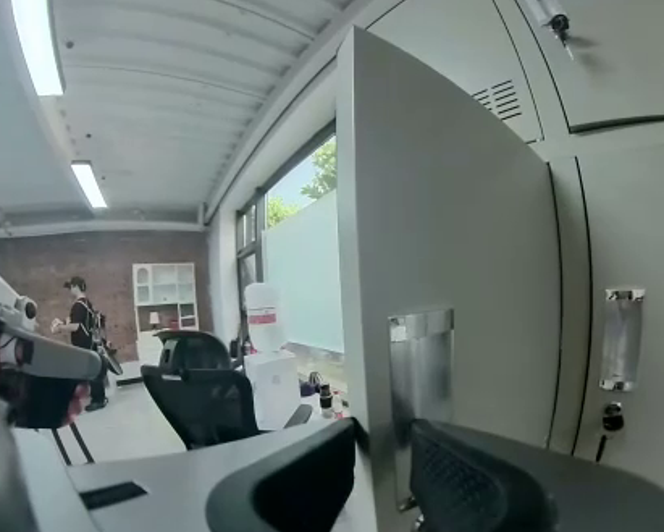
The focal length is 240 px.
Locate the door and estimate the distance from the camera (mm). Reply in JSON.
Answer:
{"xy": [454, 220], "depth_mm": 113}

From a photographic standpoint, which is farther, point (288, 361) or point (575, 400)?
point (288, 361)

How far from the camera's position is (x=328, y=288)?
195.7 cm

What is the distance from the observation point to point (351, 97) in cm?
10.4

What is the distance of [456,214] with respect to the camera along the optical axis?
0.113 metres

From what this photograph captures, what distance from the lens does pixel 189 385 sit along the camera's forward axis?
769mm

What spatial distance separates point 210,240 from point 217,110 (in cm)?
257.7

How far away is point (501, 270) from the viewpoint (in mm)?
123

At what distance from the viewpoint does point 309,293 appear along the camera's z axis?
2.213 meters

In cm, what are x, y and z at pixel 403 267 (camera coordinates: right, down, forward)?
(3.0, 0.0, 10.2)

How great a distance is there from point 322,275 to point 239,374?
1.326 m

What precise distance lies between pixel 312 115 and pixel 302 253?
45.64 inches

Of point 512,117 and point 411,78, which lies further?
point 512,117

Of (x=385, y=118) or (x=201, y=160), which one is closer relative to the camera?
(x=385, y=118)

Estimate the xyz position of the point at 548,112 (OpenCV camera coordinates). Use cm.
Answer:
(23.5, -19.4, 19.7)

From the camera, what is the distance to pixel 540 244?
0.147 meters

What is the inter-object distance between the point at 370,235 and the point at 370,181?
0.076 feet

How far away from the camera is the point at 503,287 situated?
0.122 meters
